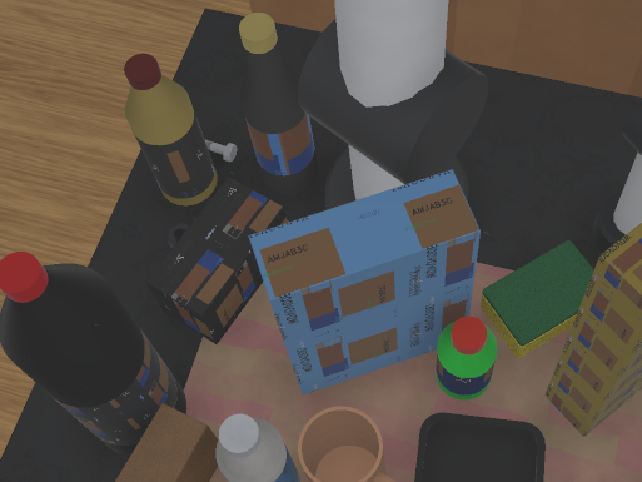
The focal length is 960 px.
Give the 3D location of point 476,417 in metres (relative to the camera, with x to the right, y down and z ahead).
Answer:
(0.141, 0.160, 0.863)

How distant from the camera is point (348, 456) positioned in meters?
0.865

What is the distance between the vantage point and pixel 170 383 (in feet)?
2.782

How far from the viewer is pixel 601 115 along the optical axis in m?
1.012

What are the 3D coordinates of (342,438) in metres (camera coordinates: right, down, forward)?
(0.019, 0.176, 0.849)

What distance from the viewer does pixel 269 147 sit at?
0.922 meters

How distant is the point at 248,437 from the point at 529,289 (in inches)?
12.61

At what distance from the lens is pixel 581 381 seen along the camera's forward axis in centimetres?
77.9

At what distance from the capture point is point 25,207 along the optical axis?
1842mm

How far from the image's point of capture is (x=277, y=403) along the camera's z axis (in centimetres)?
89.9

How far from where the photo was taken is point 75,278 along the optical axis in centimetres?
67.9

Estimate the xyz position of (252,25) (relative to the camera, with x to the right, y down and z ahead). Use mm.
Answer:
(-57, -179, 811)

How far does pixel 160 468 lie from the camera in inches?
31.10
